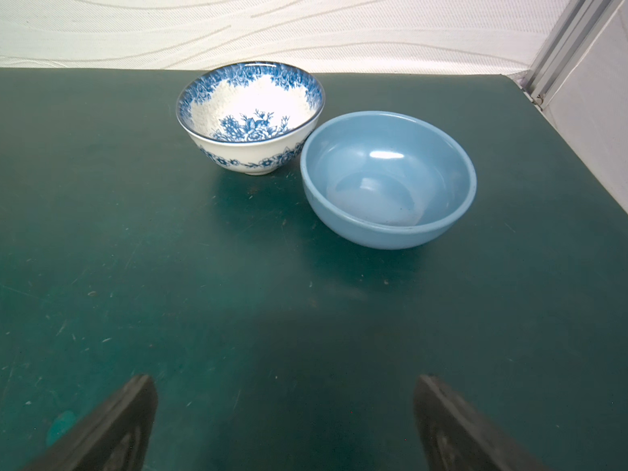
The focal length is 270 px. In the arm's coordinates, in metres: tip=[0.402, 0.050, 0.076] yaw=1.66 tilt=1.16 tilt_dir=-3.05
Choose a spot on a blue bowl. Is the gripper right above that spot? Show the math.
Blue bowl: pixel (388, 172)
Where the gripper would land: (280, 423)
Offset right in the picture ≈ 0.095 m
Offset up in the picture ≈ 0.174 m
Picture right, in the arm's axes = (cos(yaw), sin(yaw)) = (cos(1.66), sin(1.66)) = (-0.089, 0.996)
Picture up, in the arm's axes = (-sin(yaw), cos(yaw)) = (-0.996, -0.089)
Move = offset right · picture right + offset up · picture up = 0.095 · (-0.089, 0.996) + 0.174 · (-0.996, -0.089) = (-0.182, 0.079) m
New position = tip + move = (0.402, 0.050) + (-0.182, 0.079) = (0.220, 0.129) m
Length of the move = √((-0.182)² + 0.079²) = 0.198 m
Lined up (within 0.02 m)? 0.198 ≥ 0.02, so no
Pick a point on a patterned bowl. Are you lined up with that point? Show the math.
Patterned bowl: pixel (250, 108)
Where the gripper would land: (280, 423)
Offset right in the picture ≈ -0.030 m
Offset up in the picture ≈ 0.244 m
Picture right, in the arm's axes = (cos(yaw), sin(yaw)) = (cos(1.66), sin(1.66)) = (-0.089, 0.996)
Picture up, in the arm's axes = (-sin(yaw), cos(yaw)) = (-0.996, -0.089)
Move = offset right · picture right + offset up · picture up = -0.030 · (-0.089, 0.996) + 0.244 · (-0.996, -0.089) = (-0.240, -0.052) m
New position = tip + move = (0.402, 0.050) + (-0.240, -0.052) = (0.162, -0.002) m
Length of the move = √((-0.240)² + (-0.052)²) = 0.246 m
Lined up (within 0.02 m)? 0.246 ≥ 0.02, so no
